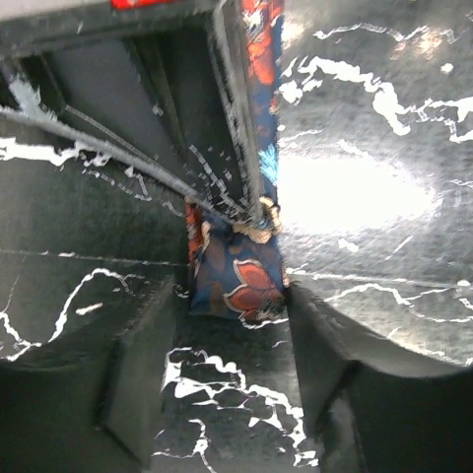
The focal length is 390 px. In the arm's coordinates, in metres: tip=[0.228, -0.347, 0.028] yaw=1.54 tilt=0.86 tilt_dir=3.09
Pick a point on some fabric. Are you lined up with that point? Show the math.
Fabric: at (236, 265)
Spot straight below the gripper: (231, 287)
Error right in the image ≈ 0.002 m
Error up in the image ≈ 0.009 m
Image right, in the arm's axes = (cos(yaw), sin(yaw)) = (cos(1.54), sin(1.54)) = (0.031, 1.000)
Image up, in the arm's axes = (-sin(yaw), cos(yaw)) = (-1.000, 0.031)
Move = error right * image right + error up * image up = 0.002 * (0.031, 1.000) + 0.009 * (-1.000, 0.031) = (-0.009, 0.002) m
Target = tip + move = (0.228, -0.347) + (-0.009, 0.002) = (0.219, -0.345) m
Distance to move = sqrt((-0.009)^2 + 0.002^2) = 0.009 m
Lined up (within 0.02 m)? 0.009 < 0.02, so yes
